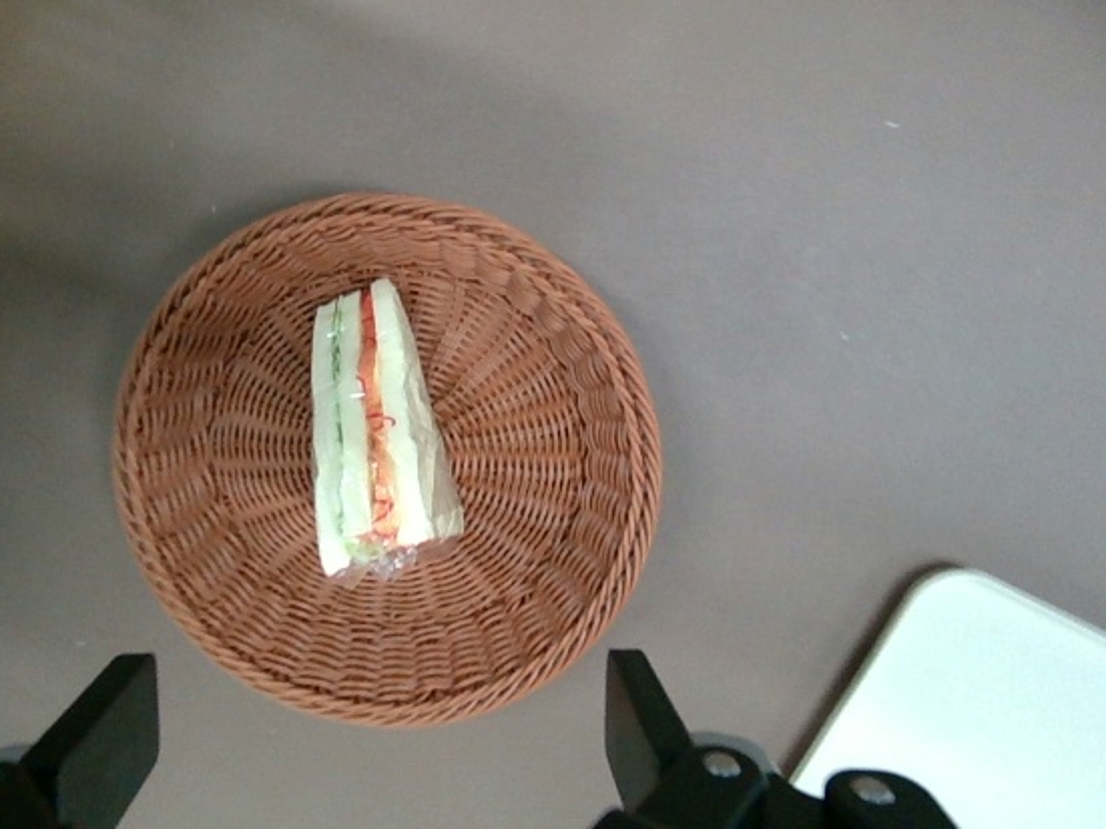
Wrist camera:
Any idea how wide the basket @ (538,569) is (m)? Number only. 0.290
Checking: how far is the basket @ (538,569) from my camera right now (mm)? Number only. 465
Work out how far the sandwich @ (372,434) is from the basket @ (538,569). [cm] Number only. 15.8
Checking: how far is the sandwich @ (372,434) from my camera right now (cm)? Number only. 36.7
